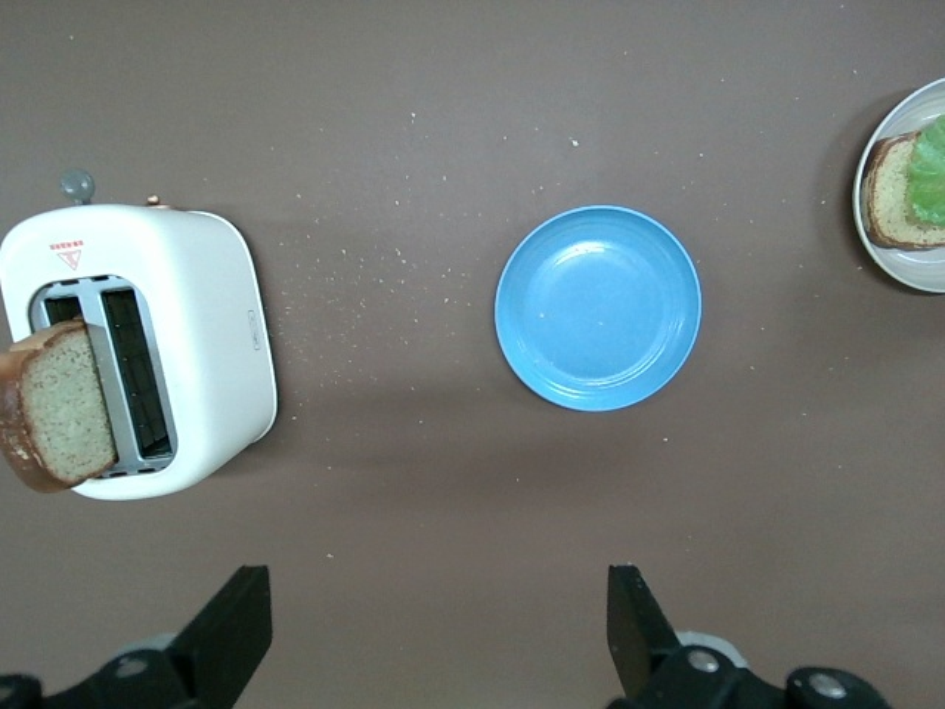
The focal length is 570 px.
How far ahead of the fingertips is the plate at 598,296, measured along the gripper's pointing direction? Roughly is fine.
41 cm
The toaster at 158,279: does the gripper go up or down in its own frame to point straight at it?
up
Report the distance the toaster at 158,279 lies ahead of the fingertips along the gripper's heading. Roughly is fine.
25 cm
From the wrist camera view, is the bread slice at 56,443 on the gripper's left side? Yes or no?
yes
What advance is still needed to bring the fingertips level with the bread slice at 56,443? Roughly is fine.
21 cm
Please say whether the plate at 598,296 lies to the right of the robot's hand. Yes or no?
yes
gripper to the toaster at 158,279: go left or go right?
left
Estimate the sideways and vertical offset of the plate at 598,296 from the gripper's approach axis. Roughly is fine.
right: 13 cm, up: 9 cm
